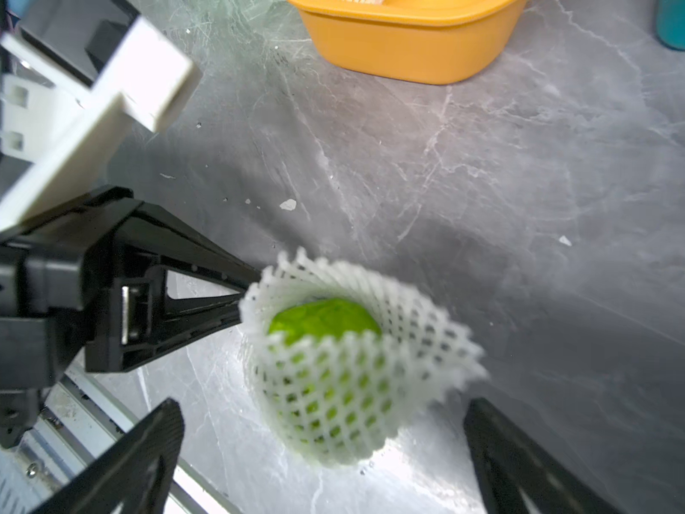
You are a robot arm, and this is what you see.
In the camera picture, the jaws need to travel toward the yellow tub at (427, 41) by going up.
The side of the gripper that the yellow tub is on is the right.
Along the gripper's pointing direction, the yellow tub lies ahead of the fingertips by 133 millimeters.
